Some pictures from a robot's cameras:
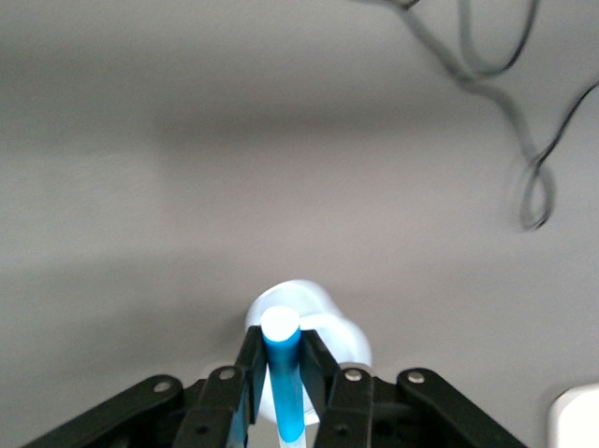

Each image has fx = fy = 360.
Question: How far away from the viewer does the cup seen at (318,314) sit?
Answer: 36.7 centimetres

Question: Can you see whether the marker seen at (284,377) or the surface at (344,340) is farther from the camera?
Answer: the surface at (344,340)

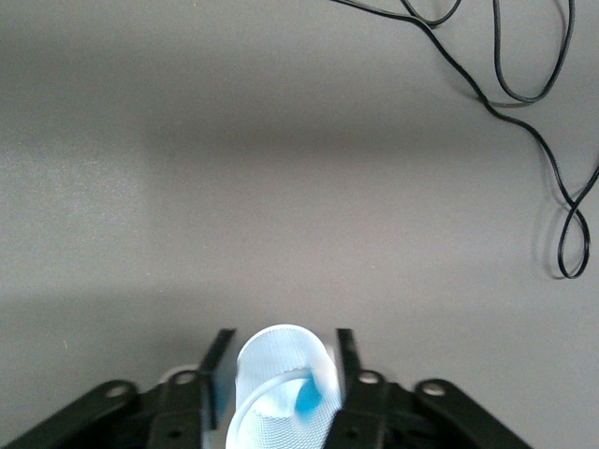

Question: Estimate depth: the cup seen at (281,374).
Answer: 23.0 centimetres

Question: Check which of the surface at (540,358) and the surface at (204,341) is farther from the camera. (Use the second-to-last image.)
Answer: the surface at (540,358)

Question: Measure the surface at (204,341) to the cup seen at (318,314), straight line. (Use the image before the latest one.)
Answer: 11.8 centimetres

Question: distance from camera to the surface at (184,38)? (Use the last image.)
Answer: 30.2 centimetres

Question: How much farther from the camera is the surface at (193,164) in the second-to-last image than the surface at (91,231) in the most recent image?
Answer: 5.6 centimetres

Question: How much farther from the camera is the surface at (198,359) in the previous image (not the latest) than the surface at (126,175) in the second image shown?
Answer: 6.9 centimetres

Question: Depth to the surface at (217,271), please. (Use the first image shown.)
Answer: 35.7 centimetres

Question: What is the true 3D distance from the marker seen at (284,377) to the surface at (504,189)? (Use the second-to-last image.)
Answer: 36.4 centimetres

